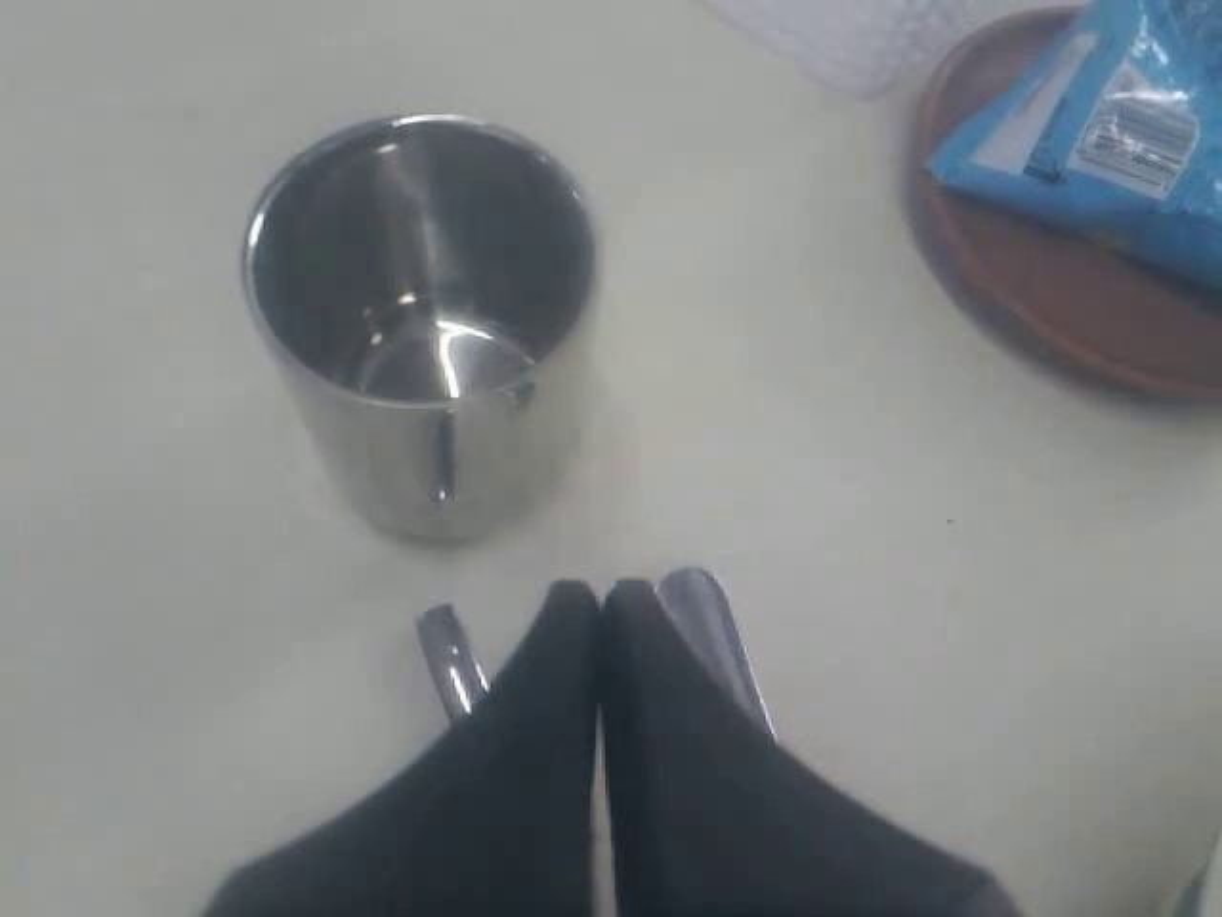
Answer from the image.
### To push the snack packet at (1100, 144) toward the cup at (417, 258), should I put my hand on the left or right side of the snack packet at (1100, 144), as seen from the camera? Return JSON.
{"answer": "right"}

### If the arm must stay on the far side of the snack packet at (1100, 144) from the cup at (417, 258), which side of the snack packet at (1100, 144) should it be on, right or left? Return JSON.
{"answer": "right"}

